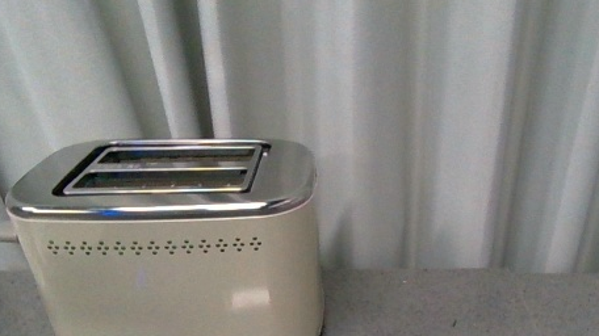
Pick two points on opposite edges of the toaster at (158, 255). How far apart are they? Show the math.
Physical size ~ 23.9 cm
Opposite edges: (26, 258), (318, 252)
Apparent size = sqrt((318 - 26)**2 + (258 - 252)**2) = 292 px
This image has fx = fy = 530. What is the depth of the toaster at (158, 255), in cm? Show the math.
Distance = focal length * physical size / apparent size = 530 * 23.9 / 292 = 43.4 cm
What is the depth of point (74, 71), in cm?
52.6
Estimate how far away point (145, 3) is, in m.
0.51
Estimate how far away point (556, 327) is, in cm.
56.2
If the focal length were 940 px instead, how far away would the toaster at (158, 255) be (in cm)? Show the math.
Distance = focal length * physical size / apparent size = 940 * 23.9 / 292 = 76.9 cm
